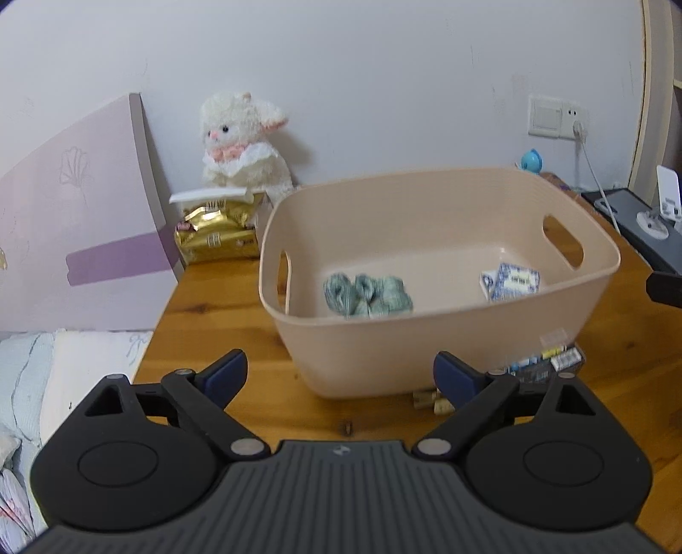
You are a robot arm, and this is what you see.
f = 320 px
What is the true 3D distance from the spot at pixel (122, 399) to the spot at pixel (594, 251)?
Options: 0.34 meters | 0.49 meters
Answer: 0.34 meters
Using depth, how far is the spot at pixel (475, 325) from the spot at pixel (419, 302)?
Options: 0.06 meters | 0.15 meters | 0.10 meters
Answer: 0.15 meters
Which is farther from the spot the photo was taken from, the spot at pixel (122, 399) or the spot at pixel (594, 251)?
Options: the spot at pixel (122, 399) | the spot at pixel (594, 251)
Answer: the spot at pixel (594, 251)
